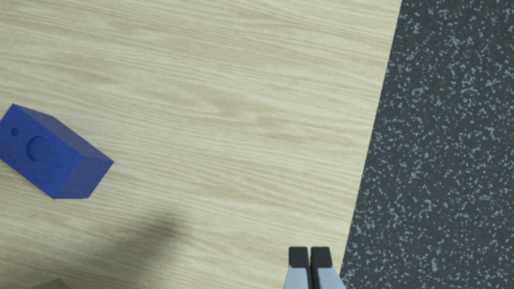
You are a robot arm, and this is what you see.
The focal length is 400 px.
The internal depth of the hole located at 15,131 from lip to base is 0.4 cm.
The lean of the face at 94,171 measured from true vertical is 0 deg.
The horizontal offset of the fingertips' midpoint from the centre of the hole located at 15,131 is 22.7 cm.
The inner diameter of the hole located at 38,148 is 1.9 cm.
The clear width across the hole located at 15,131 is 0.7 cm.
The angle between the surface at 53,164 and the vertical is 90 deg.
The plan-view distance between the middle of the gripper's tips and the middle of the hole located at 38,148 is 20.6 cm.
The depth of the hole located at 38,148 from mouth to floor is 0.4 cm.
